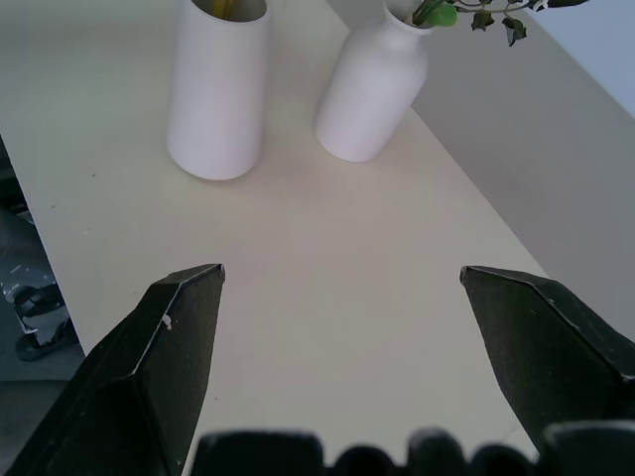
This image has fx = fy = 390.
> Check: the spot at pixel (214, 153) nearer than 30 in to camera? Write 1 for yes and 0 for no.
1
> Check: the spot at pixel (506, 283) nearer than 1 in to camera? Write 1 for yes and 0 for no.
0
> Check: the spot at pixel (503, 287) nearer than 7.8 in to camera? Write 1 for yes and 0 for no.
1
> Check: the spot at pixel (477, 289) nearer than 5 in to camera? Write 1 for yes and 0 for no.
1
